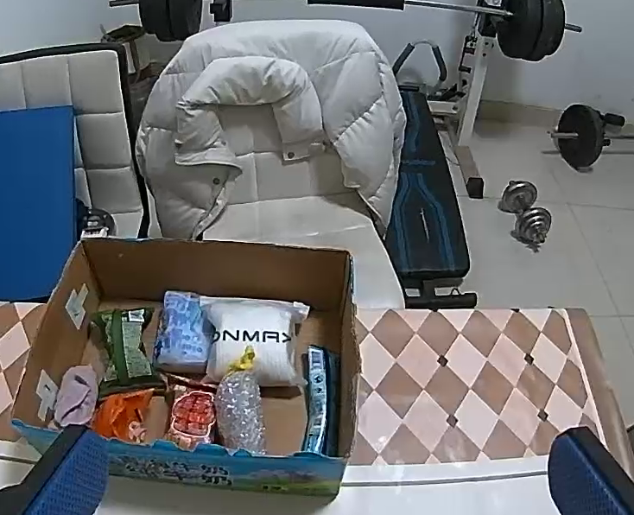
**Question:** The blue-white pack at [181, 329] closer than the bubble-wrap roll at [241, 413]?
**Answer:** no

**Question:** depth of the open cardboard box at [70, 295]
No need to be exact.
**Answer:** 58 cm

**Question:** How far from the camera would you say the green pack at [125, 345] is? No need to be exact.
**Answer:** 56 cm

**Question:** Looking at this photo, what's the depth of the purple cloth at [76, 391]? No need to be exact.
**Answer:** 52 cm

**Question:** Guess how far the white pouch at [255, 338] is from the lens. No need to be exact.
**Answer:** 57 cm

